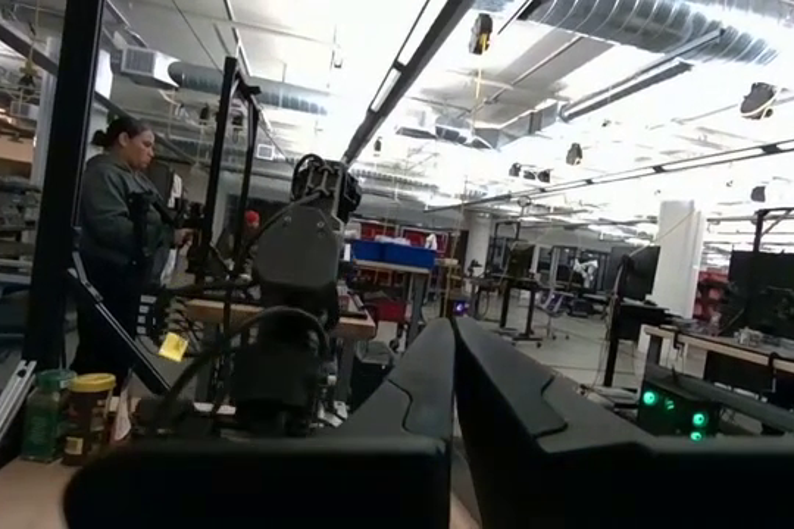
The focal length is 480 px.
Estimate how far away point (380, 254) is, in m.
4.141
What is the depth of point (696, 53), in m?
2.959
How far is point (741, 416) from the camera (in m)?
3.121
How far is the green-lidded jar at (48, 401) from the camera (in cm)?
58.3
